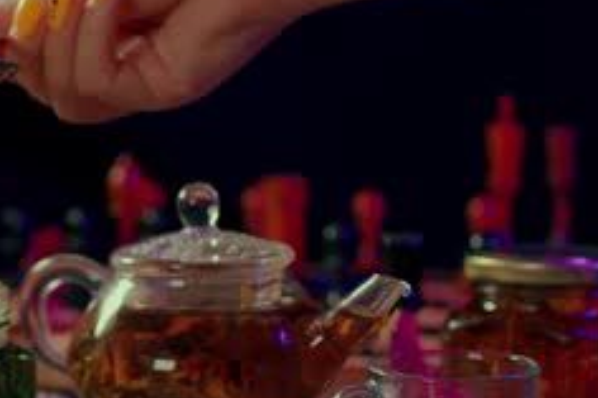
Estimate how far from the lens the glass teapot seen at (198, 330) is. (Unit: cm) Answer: 105.5 cm
